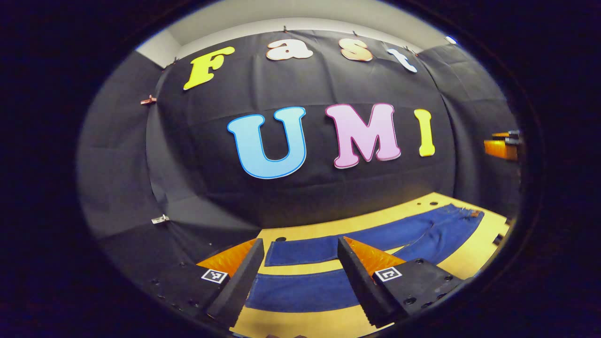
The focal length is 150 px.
[request] More than 200 centimetres between the camera and point x=322, y=198? Write 1 for yes and 0 for no.
[reply] 0
[request] Is it more than 100 centimetres from the camera to point x=335, y=167? Write 1 for yes and 0 for no.
[reply] 0
[request] Check whether the distance from the camera to point x=296, y=232 is below 200 centimetres. Write 1 for yes and 0 for no.
[reply] 1
[request] What's the depth of point x=248, y=144 in this frame? Don't use digits.
[reply] sixty centimetres
[request] Next, the distance between point x=384, y=264 and point x=243, y=230. Don't use digits.
[reply] eighty-three centimetres
